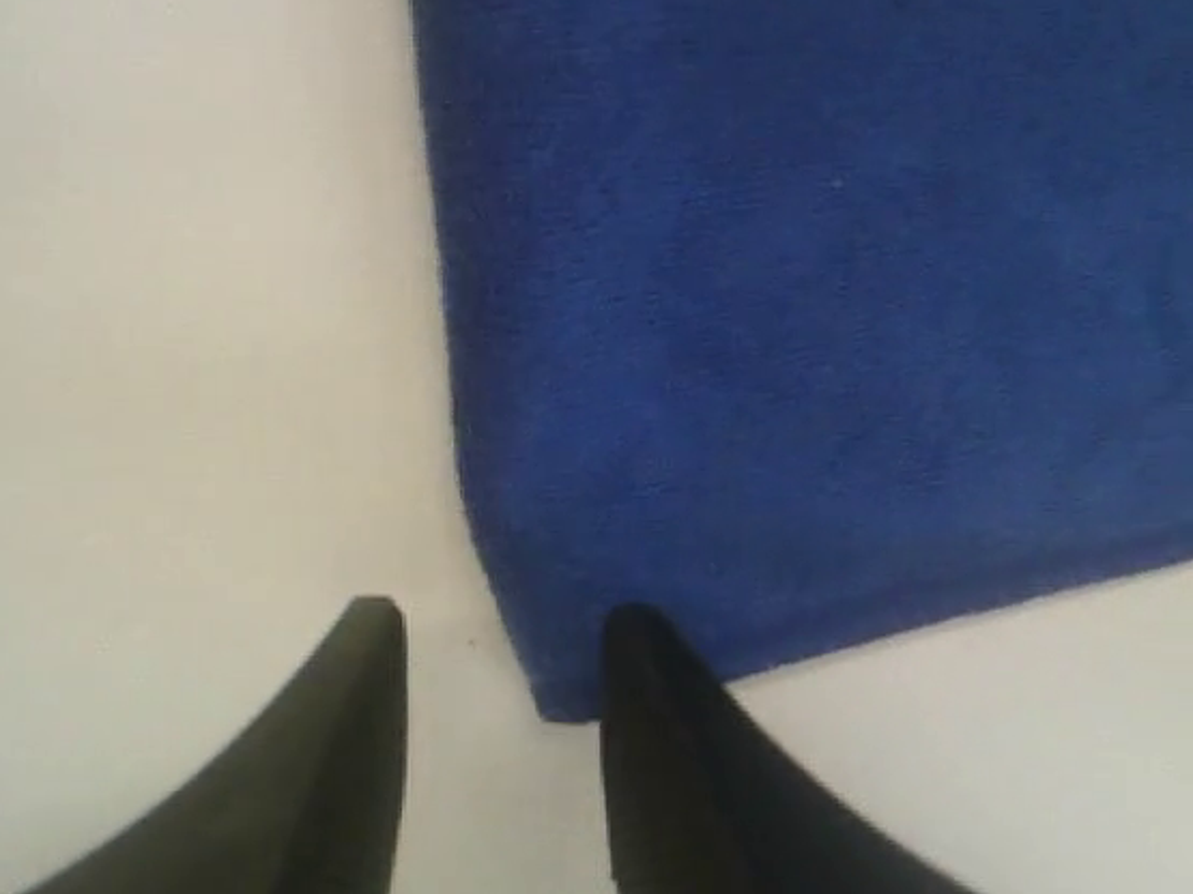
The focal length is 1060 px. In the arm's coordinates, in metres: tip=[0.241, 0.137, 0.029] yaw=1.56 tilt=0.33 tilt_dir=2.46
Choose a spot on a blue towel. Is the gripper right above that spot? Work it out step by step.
Blue towel: at (815, 215)
Where the gripper would land: (465, 627)
Offset right in the image ≈ 0.045 m
Offset up in the image ≈ 0.054 m
Image right, in the arm's axes = (cos(yaw), sin(yaw)) = (cos(1.56), sin(1.56)) = (0.011, 1.000)
Image up, in the arm's axes = (-sin(yaw), cos(yaw)) = (-1.000, 0.011)
Move = offset right · image right + offset up · image up = 0.045 · (0.011, 1.000) + 0.054 · (-1.000, 0.011) = (-0.054, 0.046) m
Goal = tip + move = (0.241, 0.137) + (-0.054, 0.046) = (0.187, 0.183) m
Length of the move = √((-0.054)² + 0.046²) = 0.071 m
Lined up (within 0.02 m)? 0.071 ≥ 0.02, so no
